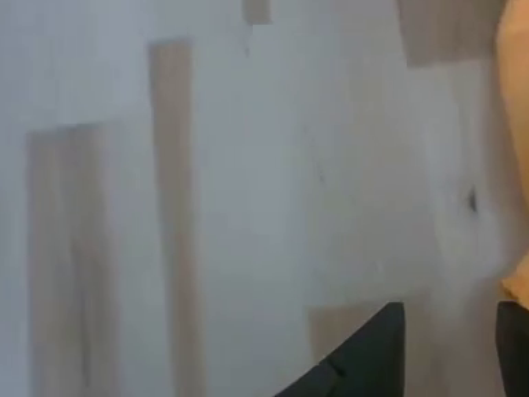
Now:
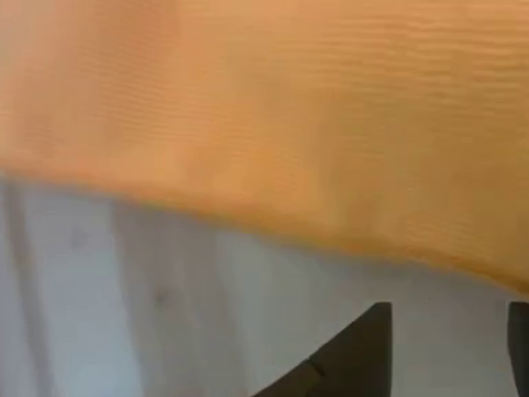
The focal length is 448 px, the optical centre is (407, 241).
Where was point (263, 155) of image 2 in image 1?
out of view
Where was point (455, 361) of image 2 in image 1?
out of view
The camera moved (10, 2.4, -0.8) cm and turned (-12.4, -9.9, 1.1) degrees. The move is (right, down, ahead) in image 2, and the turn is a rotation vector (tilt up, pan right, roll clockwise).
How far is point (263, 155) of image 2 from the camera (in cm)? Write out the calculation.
In image 1: out of view, so can't triangulate
Estimated depth ~ 13.0 cm
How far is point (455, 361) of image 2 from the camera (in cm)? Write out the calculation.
In image 1: out of view, so can't triangulate
Estimated depth ~ 12.9 cm
